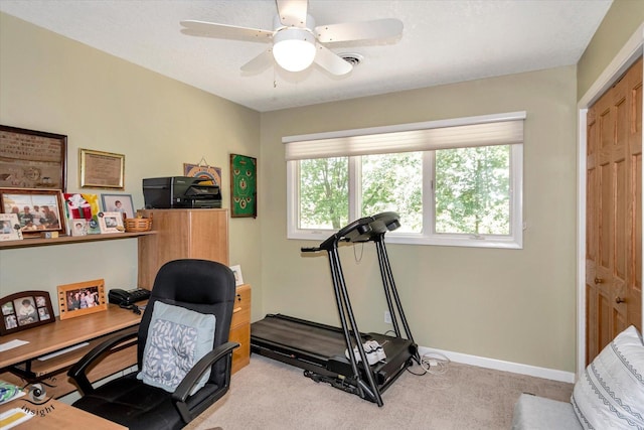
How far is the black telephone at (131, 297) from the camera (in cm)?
261.1
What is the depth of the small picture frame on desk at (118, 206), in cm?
276.0
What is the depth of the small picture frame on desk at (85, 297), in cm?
243.2
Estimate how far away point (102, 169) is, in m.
2.652
